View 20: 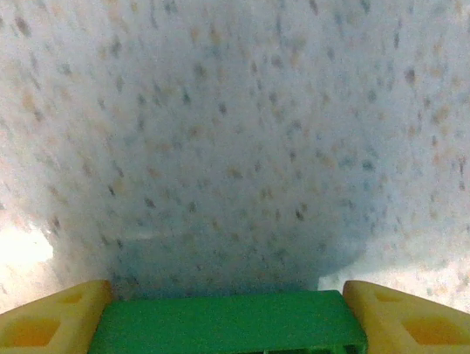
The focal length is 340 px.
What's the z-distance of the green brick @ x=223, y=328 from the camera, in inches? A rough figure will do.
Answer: 3 inches
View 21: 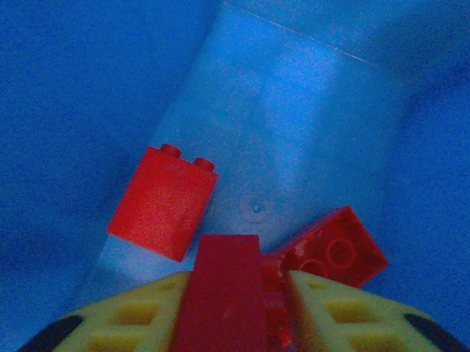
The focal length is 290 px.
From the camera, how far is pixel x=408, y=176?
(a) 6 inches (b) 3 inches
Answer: a
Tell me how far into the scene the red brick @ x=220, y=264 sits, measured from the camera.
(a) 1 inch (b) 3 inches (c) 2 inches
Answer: b
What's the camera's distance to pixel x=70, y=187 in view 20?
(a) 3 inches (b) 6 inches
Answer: a
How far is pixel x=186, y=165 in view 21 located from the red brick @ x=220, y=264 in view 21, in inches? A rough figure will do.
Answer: 2 inches
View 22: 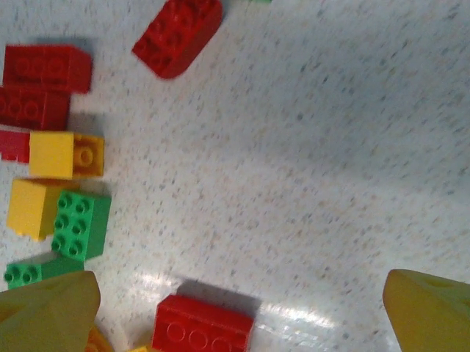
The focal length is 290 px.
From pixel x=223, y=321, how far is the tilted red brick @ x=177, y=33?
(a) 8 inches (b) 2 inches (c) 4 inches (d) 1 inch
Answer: a
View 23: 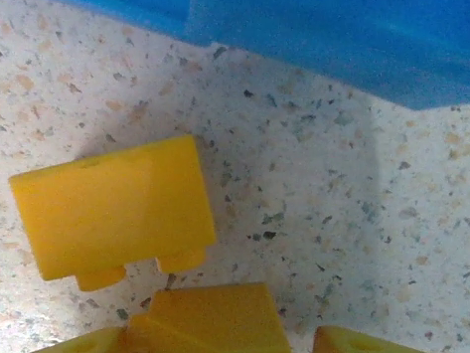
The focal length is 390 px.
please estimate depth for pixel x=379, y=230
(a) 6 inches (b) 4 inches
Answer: b
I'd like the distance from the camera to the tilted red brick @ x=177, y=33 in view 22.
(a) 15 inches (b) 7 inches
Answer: b
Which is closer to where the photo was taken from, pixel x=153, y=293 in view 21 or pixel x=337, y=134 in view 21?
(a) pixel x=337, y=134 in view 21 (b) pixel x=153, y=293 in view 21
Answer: b
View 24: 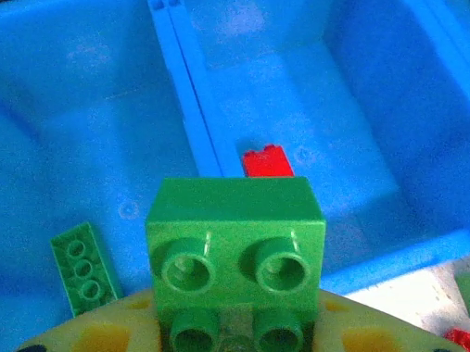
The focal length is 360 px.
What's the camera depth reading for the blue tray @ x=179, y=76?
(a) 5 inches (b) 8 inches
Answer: b
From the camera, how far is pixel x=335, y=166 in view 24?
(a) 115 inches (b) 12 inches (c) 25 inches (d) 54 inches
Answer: b
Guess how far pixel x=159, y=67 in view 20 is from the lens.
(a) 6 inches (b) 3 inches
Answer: b
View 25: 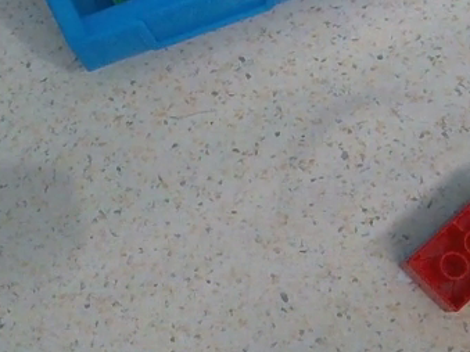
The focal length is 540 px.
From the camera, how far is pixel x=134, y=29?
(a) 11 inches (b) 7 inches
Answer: a
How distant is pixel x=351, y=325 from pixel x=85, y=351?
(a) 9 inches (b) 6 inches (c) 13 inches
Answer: b
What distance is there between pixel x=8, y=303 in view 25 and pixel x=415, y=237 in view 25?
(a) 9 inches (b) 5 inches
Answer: a
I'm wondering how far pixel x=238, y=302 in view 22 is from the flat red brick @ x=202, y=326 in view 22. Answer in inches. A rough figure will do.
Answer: 1 inch
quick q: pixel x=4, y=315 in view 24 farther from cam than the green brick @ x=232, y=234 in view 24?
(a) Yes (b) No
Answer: a
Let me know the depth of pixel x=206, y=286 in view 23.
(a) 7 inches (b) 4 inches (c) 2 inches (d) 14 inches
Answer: b
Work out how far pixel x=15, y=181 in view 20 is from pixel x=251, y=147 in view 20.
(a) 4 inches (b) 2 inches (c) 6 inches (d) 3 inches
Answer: b
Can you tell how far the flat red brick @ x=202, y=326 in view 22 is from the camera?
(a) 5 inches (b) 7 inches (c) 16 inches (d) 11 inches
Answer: b
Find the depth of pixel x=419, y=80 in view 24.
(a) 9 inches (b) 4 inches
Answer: a
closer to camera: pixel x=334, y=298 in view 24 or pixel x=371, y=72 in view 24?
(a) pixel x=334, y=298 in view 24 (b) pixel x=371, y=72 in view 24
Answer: a
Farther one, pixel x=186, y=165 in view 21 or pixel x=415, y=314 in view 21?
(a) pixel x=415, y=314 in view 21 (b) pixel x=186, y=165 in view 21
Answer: b
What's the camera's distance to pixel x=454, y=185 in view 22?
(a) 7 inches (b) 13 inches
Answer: a
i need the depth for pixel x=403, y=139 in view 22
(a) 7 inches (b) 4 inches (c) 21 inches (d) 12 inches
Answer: a
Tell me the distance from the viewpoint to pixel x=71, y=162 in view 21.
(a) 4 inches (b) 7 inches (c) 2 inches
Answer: a
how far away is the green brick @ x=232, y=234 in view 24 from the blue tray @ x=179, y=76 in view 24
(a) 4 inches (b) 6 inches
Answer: b
